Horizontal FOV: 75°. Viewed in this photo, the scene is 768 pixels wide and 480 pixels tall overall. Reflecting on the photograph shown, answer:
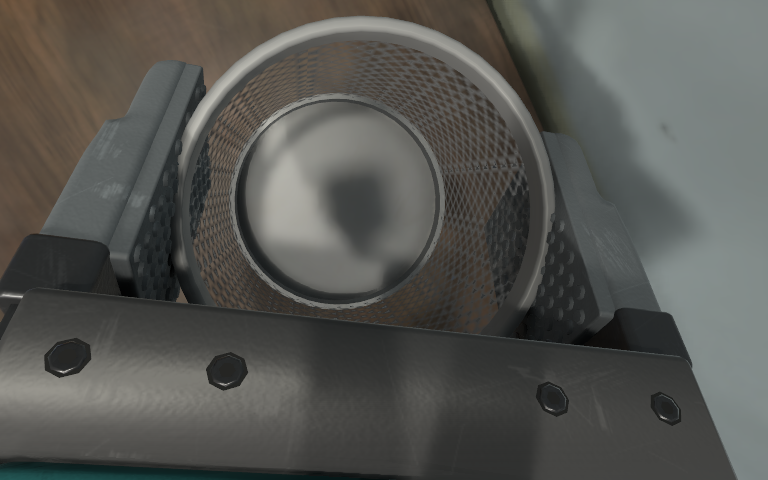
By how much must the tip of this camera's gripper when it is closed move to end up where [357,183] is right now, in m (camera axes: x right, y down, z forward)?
(-0.006, -0.001, 0.068)

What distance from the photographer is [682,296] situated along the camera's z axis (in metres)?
0.261

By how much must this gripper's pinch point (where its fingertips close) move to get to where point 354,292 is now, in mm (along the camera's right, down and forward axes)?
(-7, 42, 73)

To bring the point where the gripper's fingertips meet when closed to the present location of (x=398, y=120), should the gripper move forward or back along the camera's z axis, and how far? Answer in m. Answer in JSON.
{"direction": "forward", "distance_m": 0.063}

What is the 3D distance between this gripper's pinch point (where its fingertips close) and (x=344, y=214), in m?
0.071

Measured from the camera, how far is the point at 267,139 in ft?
0.625

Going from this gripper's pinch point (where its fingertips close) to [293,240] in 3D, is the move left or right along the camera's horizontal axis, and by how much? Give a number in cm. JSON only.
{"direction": "left", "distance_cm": 3.1}

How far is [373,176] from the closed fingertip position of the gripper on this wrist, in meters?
0.069

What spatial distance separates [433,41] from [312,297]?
12.2 cm

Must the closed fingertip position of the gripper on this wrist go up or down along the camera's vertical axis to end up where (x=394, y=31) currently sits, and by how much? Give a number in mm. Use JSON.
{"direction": "up", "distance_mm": 21}

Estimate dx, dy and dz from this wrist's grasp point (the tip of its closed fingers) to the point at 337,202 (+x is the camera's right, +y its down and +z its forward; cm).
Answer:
(-1.4, 0.6, 6.8)

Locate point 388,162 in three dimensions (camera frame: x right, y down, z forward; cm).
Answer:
(0.2, -3.1, 19.9)

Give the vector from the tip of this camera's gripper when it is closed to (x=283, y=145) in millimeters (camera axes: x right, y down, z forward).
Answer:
(-34, -15, 62)

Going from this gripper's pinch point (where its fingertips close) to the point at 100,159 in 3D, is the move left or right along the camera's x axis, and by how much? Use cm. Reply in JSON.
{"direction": "left", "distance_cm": 4.3}

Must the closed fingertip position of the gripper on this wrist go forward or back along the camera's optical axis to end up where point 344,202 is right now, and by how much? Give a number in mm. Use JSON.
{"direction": "forward", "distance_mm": 68}

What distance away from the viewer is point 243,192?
19.1 centimetres

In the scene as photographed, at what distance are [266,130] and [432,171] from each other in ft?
0.217

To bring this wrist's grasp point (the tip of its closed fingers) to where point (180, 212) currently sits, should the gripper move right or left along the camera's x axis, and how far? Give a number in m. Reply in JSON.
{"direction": "left", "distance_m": 0.035}

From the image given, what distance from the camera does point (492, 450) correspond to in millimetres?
62
